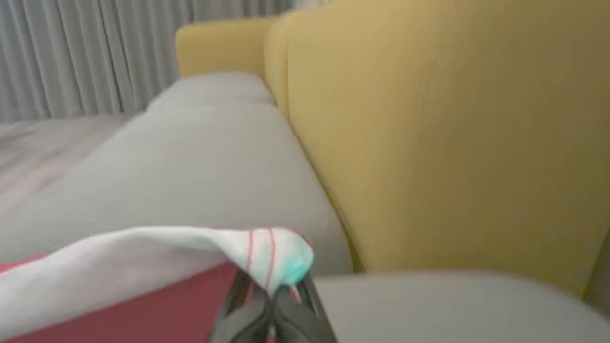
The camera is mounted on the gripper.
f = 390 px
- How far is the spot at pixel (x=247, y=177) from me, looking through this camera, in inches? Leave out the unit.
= 27.8
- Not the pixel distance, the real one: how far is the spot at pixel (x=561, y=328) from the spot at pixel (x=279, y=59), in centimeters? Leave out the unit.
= 151.3
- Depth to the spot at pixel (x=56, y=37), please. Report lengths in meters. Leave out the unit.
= 3.221
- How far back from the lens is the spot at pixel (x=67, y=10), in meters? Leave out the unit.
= 3.182
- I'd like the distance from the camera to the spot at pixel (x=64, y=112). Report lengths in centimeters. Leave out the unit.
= 339.3
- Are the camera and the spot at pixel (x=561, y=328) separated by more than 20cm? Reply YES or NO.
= YES
